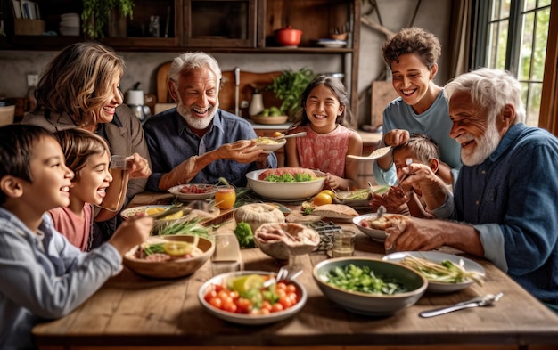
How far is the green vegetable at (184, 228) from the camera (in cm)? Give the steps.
Endpoints: (159, 231), (212, 233)
Real size ≈ 19.4 cm
Size in the image = sqrt((212 - 159)^2 + (233 - 231)^2) = 53 px
Focal length ≈ 520 px
Depth = focal length * real size / size in the image = 520 * 19.4 / 53 = 190.3 cm
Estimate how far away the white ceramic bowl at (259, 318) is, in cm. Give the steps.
Endpoints: (197, 297), (307, 297)
Real size ≈ 26.5 cm
Size in the image = 307 - 197 = 110 px
Depth = focal length * real size / size in the image = 520 * 26.5 / 110 = 125.3 cm
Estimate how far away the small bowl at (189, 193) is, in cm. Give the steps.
Endpoints: (168, 192), (217, 187)
Real size ≈ 23.5 cm
Size in the image = sqrt((217 - 168)^2 + (192 - 187)^2) = 49 px
Depth = focal length * real size / size in the image = 520 * 23.5 / 49 = 249.4 cm
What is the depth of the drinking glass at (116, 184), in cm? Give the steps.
Endpoints: (123, 156), (109, 211)
Real size ≈ 25.7 cm
Size in the image = sqrt((123 - 109)^2 + (211 - 156)^2) = 57 px
Depth = focal length * real size / size in the image = 520 * 25.7 / 57 = 234.5 cm
